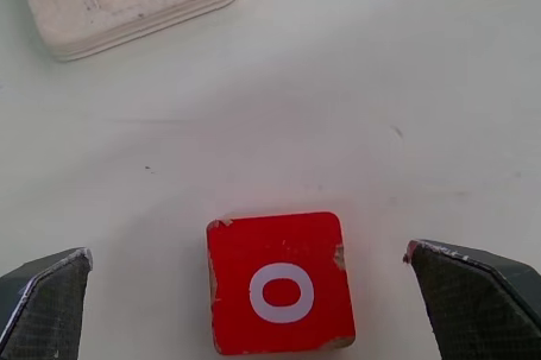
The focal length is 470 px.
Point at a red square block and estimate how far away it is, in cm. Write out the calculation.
Location: (282, 284)
Edge pixels: (209, 289), (347, 279)
Size in the image = sqrt((347 - 209)**2 + (289 - 279)**2) = 138 px
True size ~ 3.0 cm
Distance from the camera = focal length * true size / size in the image = 470 * 3.0 / 138 = 10.2 cm
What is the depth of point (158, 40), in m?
0.132
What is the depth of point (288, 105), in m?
0.124
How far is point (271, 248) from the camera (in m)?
0.105
